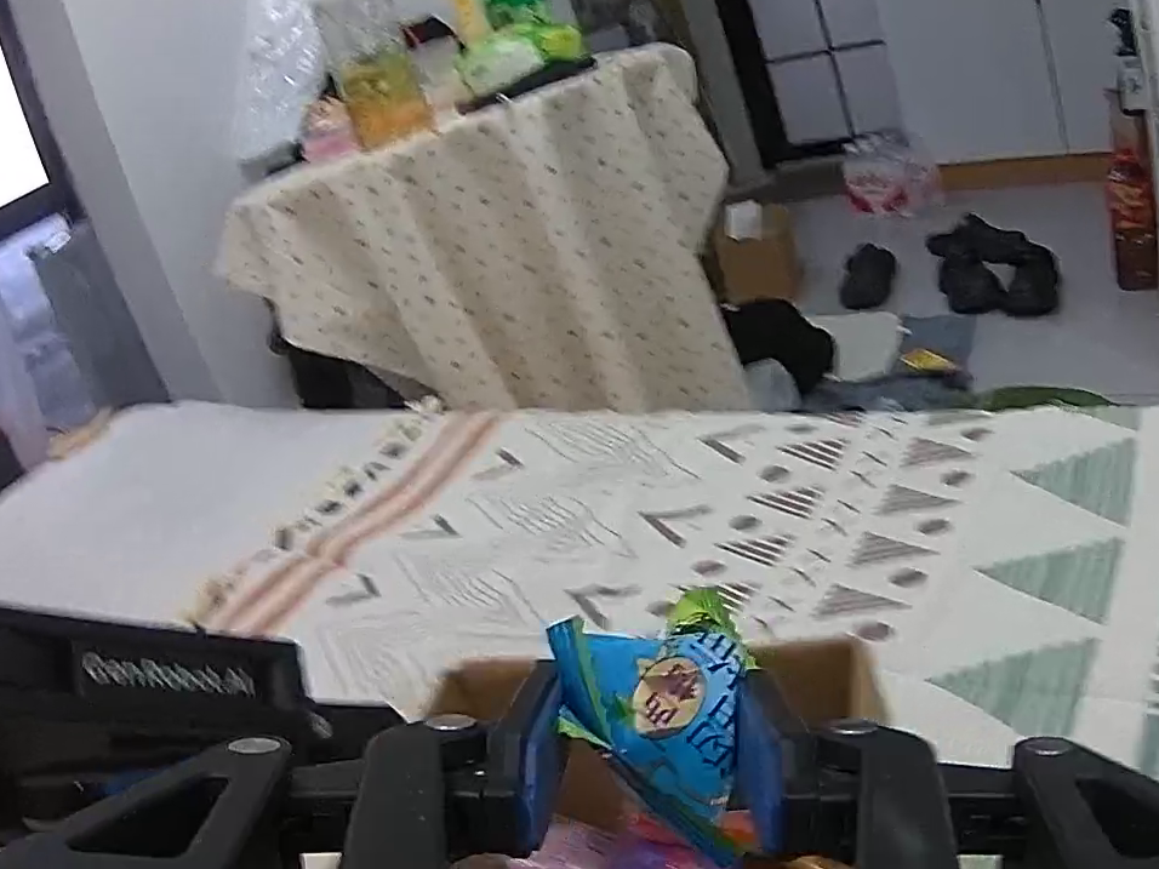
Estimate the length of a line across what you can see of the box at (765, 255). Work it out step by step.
Physical size ~ 18.7 cm
Edges: (719, 265), (796, 250)
Size in the image = sqrt((796 - 719)**2 + (265 - 250)**2) = 78 px
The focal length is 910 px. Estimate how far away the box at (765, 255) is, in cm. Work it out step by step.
Depth = focal length * physical size / size in the image = 910 * 18.7 / 78 = 218.2 cm
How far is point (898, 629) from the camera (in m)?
0.420
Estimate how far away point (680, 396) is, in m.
0.995
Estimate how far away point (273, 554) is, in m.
0.682
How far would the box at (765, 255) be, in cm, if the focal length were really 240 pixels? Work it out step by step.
Depth = focal length * physical size / size in the image = 240 * 18.7 / 78 = 57.5 cm
